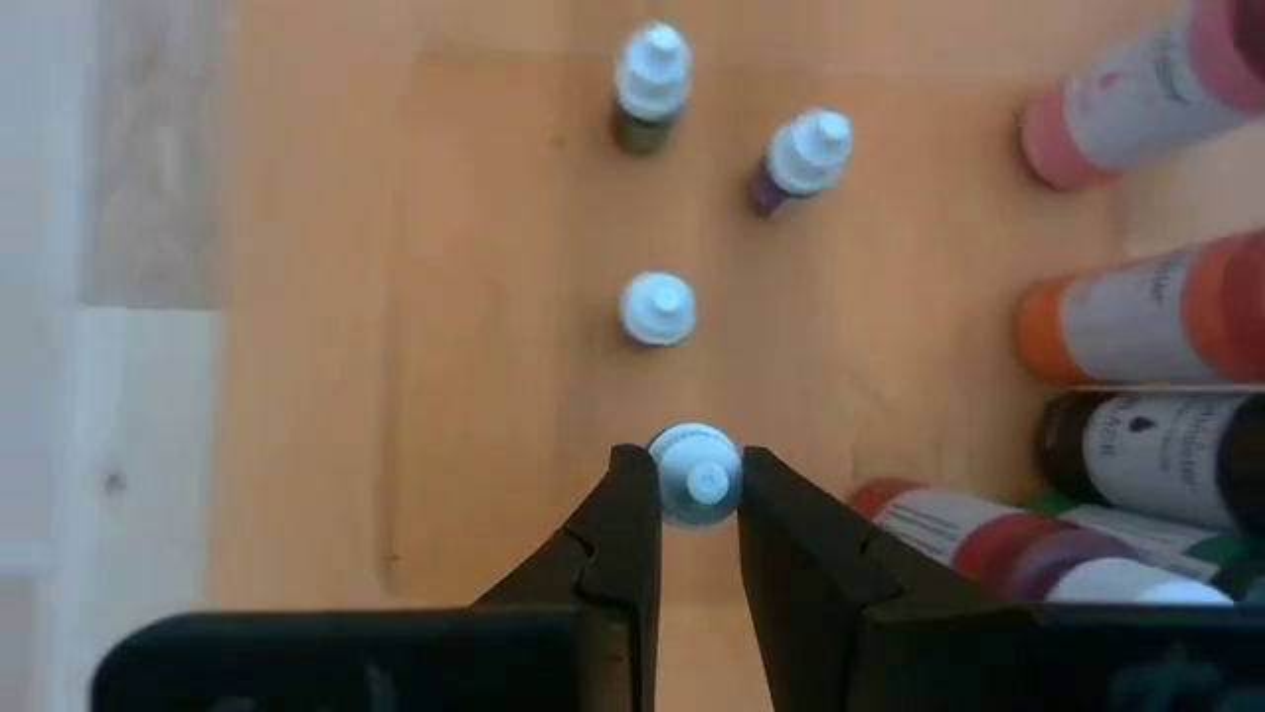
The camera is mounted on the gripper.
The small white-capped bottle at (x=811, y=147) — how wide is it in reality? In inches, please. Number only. 0.7
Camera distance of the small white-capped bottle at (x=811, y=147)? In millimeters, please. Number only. 156
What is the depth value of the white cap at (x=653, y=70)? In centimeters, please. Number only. 15.1
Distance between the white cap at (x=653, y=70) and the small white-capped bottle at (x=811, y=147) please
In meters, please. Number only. 0.042
